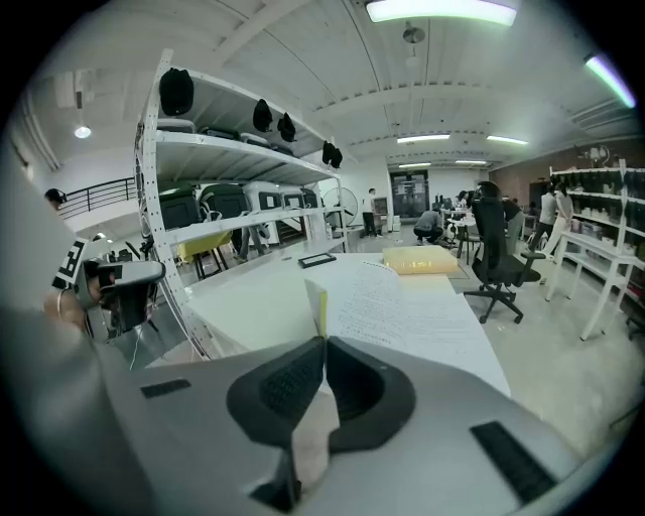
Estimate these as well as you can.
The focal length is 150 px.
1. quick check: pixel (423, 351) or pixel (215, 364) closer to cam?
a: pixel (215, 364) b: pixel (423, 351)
a
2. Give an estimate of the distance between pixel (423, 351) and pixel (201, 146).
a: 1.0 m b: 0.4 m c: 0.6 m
a
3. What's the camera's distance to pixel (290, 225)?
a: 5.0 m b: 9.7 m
a
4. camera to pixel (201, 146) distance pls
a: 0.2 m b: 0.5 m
b
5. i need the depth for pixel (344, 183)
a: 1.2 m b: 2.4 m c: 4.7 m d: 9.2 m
c
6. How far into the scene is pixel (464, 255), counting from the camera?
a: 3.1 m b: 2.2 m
b
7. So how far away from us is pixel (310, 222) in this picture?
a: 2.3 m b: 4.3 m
a
